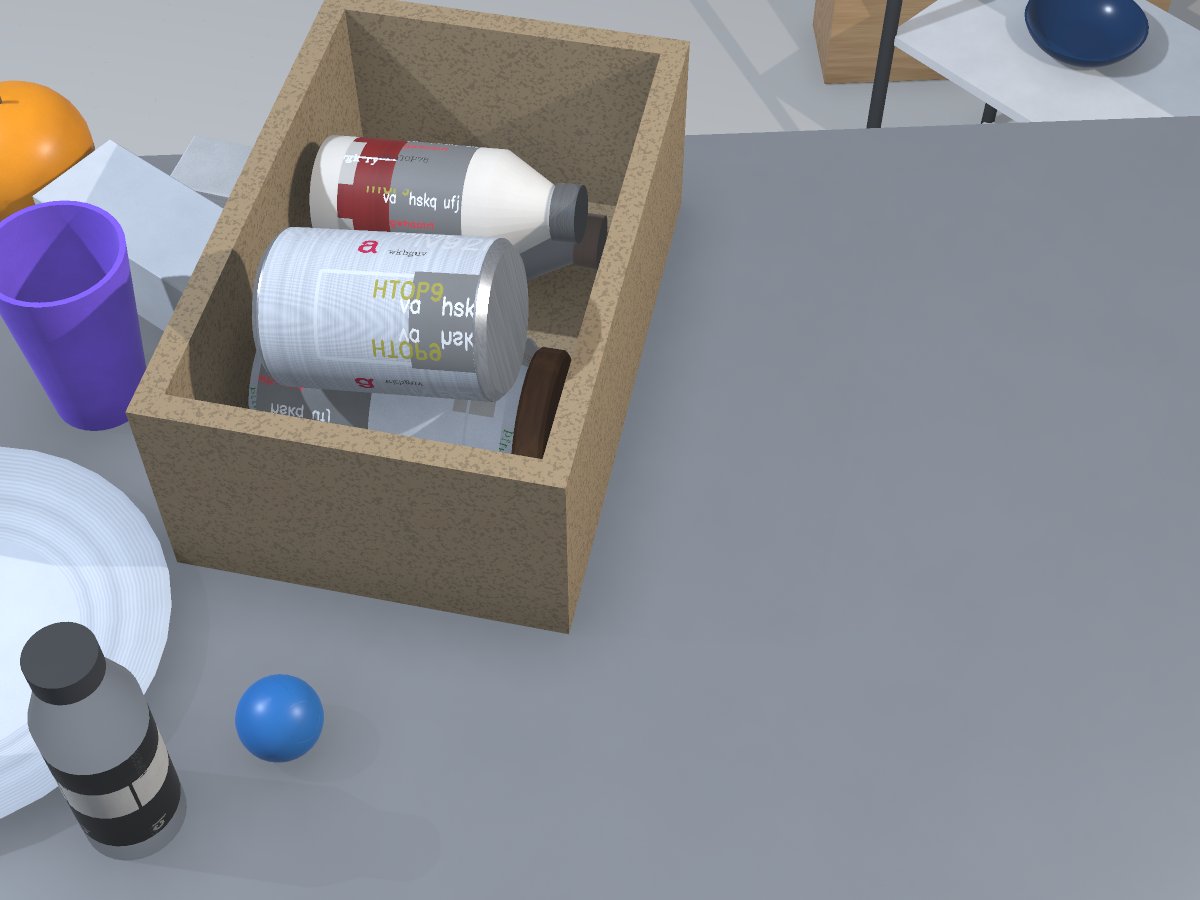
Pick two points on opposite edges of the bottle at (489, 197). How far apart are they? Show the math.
Real span ≈ 14.2 cm
Edge pixels: (312, 176), (587, 210)
Span in pixels = √((587 - 312)² + (210 - 176)²) = 277 px
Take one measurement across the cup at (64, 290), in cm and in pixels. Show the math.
Real span ≈ 12.2 cm
Edge pixels: (50, 201), (87, 430)
Span in pixels = √((87 - 50)² + (430 - 201)²) = 232 px
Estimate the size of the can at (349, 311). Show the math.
Real span ≈ 12.5 cm
Edge pixels: (252, 306), (527, 321)
Span in pixels = √((527 - 252)² + (321 - 306)²) = 275 px
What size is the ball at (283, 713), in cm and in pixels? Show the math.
Real span ≈ 3.9 cm
Edge pixels: (248, 749), (310, 687)
Span in pixels = √((310 - 248)² + (749 - 687)²) = 88 px
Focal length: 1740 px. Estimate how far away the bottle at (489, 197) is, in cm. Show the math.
Depth = focal length × real span / span in pixels = 1740 × 14.2 / 277 = 89.2 cm
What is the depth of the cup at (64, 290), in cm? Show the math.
Depth = focal length × real span / span in pixels = 1740 × 12.2 / 232 = 91.5 cm
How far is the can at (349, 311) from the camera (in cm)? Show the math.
Depth = focal length × real span / span in pixels = 1740 × 12.5 / 275 = 79.1 cm
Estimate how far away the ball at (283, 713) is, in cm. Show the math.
Depth = focal length × real span / span in pixels = 1740 × 3.9 / 88 = 77.1 cm
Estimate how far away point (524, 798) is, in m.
0.79
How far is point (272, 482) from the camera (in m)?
0.79
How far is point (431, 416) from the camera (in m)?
0.83
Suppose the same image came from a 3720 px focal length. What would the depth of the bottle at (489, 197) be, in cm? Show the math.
Depth = focal length × real span / span in pixels = 3720 × 14.2 / 277 = 190.7 cm
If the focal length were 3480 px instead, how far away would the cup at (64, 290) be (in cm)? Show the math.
Depth = focal length × real span / span in pixels = 3480 × 12.2 / 232 = 183.0 cm
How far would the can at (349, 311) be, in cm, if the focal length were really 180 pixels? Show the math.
Depth = focal length × real span / span in pixels = 180 × 12.5 / 275 = 8.2 cm
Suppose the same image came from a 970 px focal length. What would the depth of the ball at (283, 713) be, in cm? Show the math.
Depth = focal length × real span / span in pixels = 970 × 3.9 / 88 = 43.0 cm
